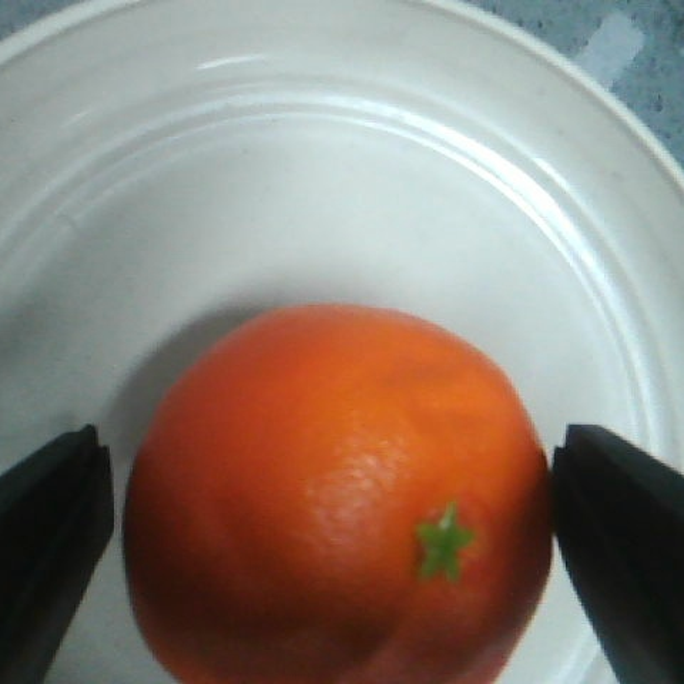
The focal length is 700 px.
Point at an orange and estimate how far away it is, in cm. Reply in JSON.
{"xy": [338, 505], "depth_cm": 9.2}
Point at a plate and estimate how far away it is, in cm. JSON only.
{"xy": [154, 171], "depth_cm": 15.1}
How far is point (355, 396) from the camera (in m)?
0.10
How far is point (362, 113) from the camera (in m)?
0.16
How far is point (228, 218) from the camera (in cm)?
15.7
